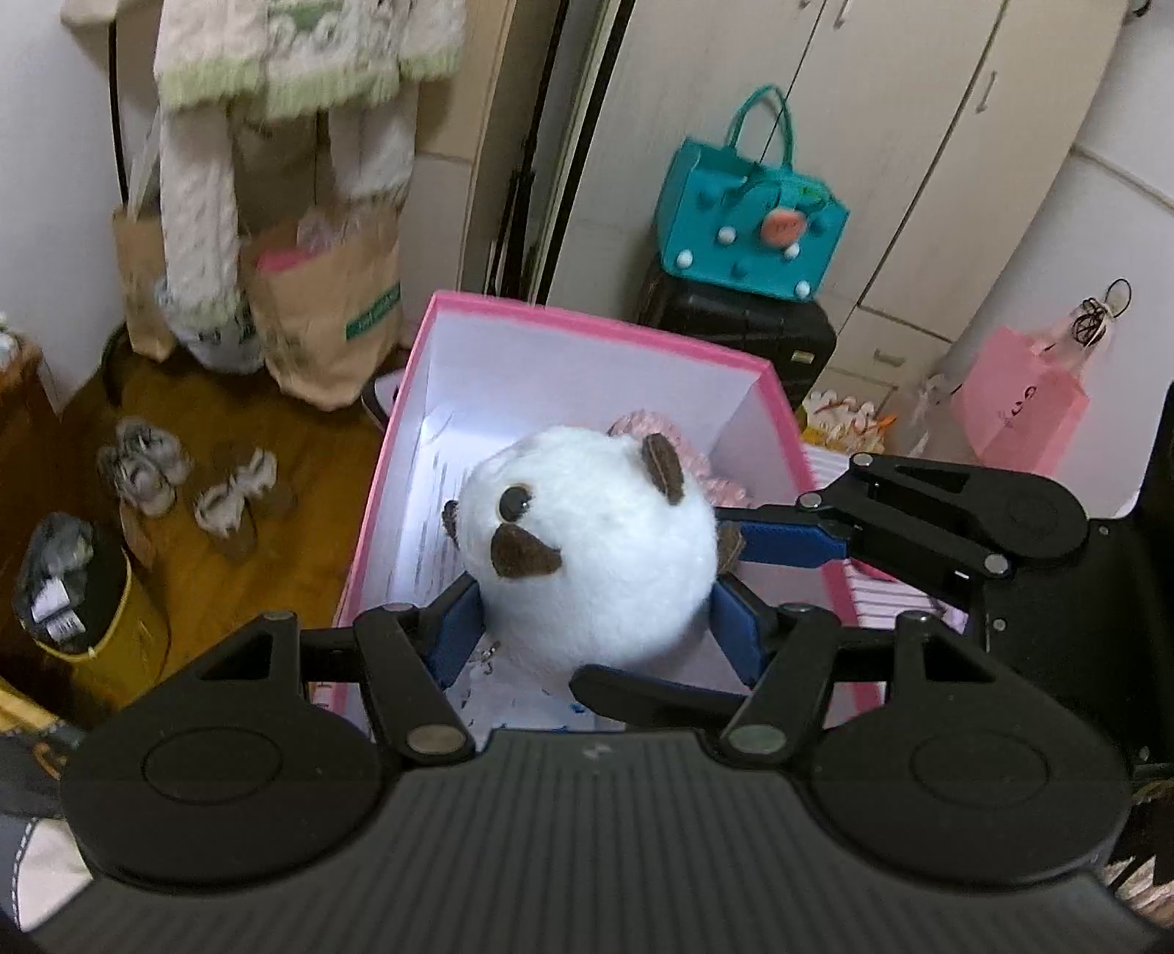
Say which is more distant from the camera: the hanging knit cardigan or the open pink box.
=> the hanging knit cardigan
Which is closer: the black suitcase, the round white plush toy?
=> the round white plush toy
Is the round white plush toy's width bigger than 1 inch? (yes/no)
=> yes
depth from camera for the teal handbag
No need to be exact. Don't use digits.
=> thirty inches
